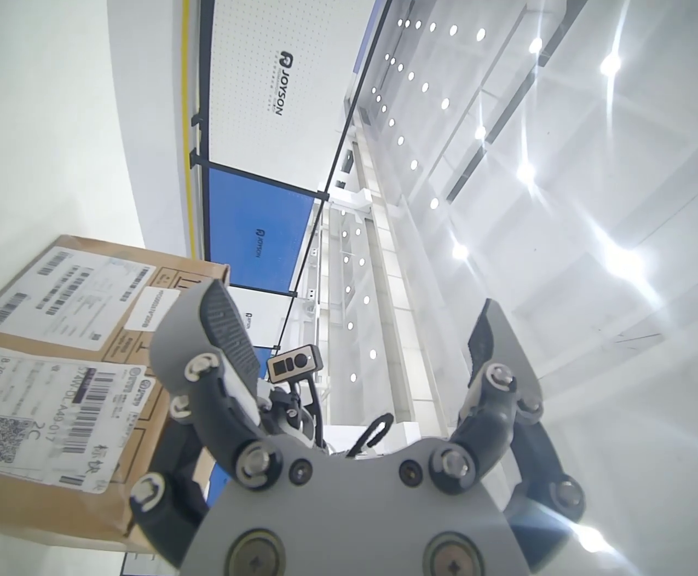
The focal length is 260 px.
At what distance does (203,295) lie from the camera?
0.09 metres

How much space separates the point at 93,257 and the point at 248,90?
216.2 centimetres

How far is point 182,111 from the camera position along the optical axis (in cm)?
177.9

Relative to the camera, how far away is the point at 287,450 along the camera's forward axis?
62 millimetres

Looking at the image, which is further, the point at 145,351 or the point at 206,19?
the point at 206,19

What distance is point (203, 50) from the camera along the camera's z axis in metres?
1.65

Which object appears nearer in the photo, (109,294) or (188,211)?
(109,294)

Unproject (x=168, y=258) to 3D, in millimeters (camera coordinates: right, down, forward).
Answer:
(-190, -31, 274)

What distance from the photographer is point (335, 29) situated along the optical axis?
1594mm

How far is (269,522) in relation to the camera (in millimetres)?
49

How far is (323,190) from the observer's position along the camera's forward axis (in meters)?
2.42

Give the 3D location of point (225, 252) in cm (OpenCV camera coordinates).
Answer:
(-134.8, -39.4, 287.3)

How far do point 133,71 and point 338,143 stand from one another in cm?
135.3

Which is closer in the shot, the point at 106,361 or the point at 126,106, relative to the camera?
the point at 106,361

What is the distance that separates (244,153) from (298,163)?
44.2 cm

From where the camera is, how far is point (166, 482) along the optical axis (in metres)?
0.07

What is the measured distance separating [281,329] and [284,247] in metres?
1.57
